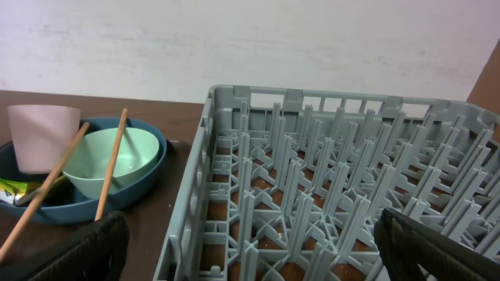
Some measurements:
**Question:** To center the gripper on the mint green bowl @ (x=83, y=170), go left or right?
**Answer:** left

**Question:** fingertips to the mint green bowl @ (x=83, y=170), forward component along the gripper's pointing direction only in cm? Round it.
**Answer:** 22

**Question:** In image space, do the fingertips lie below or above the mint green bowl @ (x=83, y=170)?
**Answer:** below

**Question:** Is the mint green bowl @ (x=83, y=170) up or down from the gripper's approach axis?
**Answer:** down

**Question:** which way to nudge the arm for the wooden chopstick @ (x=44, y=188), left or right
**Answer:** left

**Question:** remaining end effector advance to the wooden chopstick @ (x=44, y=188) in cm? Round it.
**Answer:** 14

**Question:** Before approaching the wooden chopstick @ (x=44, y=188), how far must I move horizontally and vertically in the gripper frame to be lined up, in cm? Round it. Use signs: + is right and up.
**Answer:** (-21, -8)

